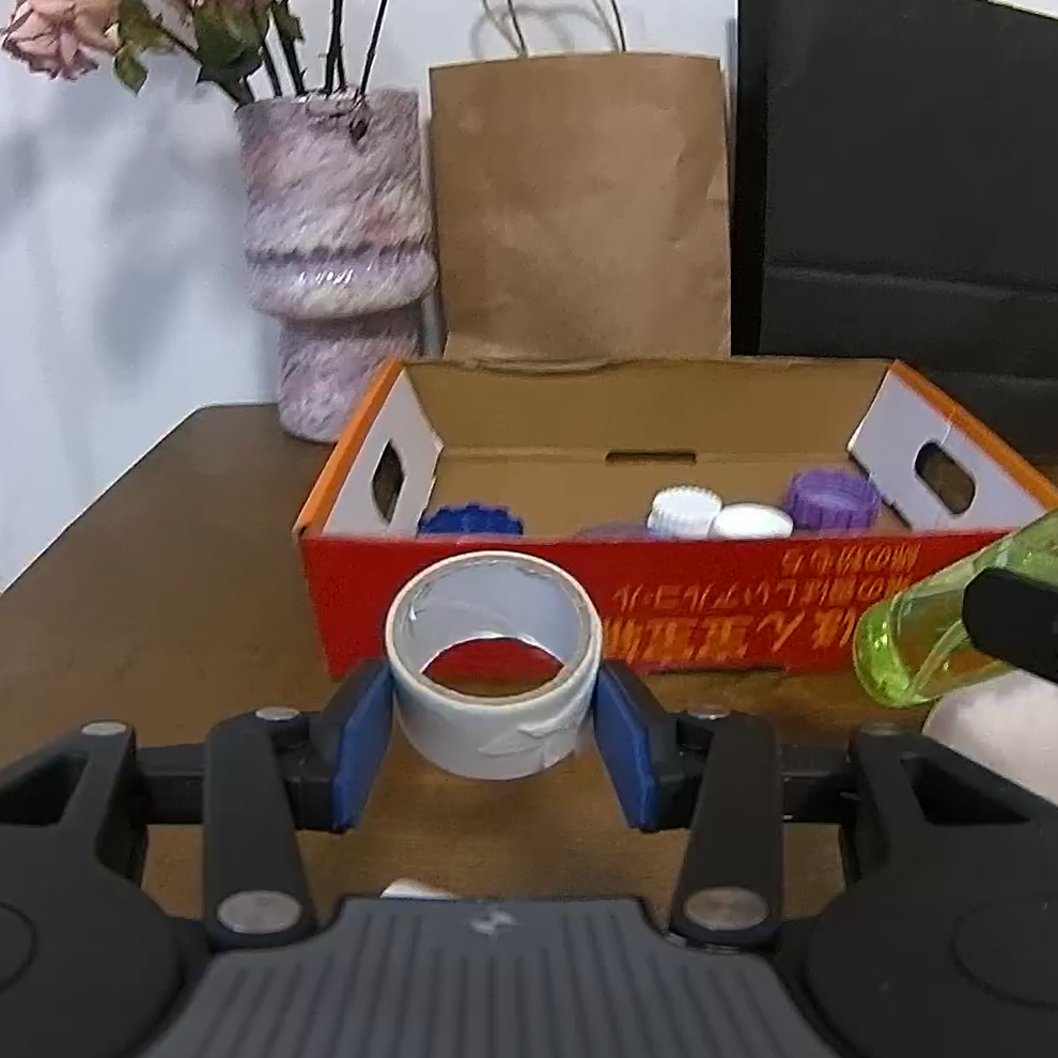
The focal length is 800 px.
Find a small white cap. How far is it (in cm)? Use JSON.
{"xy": [681, 514], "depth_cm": 41.2}
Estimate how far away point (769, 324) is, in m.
0.487
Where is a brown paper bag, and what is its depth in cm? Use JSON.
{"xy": [580, 171], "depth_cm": 50.8}
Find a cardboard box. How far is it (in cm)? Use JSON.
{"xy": [568, 447], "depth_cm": 51.5}
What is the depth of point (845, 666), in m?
0.310
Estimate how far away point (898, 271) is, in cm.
46.3
